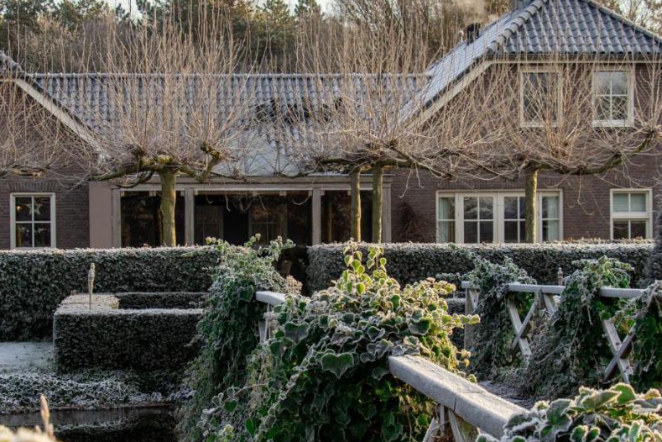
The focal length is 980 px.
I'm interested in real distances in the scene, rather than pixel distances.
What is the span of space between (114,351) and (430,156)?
29.7ft

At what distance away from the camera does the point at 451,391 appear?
3222mm

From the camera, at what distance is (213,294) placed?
8.53 m

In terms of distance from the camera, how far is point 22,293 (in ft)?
49.1

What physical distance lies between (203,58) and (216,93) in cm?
73

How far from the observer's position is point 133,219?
23.6 metres

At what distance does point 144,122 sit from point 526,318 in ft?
37.0

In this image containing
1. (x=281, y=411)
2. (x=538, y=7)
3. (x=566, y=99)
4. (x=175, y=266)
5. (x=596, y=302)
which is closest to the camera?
(x=281, y=411)

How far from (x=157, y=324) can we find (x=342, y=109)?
27.8ft

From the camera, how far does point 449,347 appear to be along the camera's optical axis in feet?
15.3

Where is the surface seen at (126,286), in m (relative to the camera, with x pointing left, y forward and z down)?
(3.28, 15.57, 1.04)

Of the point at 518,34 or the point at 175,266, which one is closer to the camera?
the point at 175,266

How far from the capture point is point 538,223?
23.2m

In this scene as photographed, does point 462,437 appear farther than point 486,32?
No

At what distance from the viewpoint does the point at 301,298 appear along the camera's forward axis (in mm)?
5312

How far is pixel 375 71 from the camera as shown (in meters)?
18.8

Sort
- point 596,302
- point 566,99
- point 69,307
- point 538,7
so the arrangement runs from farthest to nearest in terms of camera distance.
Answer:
1. point 538,7
2. point 566,99
3. point 69,307
4. point 596,302

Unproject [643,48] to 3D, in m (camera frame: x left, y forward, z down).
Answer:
(-7.13, 23.06, -3.94)

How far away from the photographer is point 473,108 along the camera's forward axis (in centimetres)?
1988

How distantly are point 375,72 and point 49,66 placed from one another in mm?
18049

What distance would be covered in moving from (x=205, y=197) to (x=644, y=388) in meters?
19.8

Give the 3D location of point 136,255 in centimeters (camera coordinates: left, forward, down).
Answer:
(314, 1566, 55)

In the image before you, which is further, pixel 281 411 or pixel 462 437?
pixel 281 411
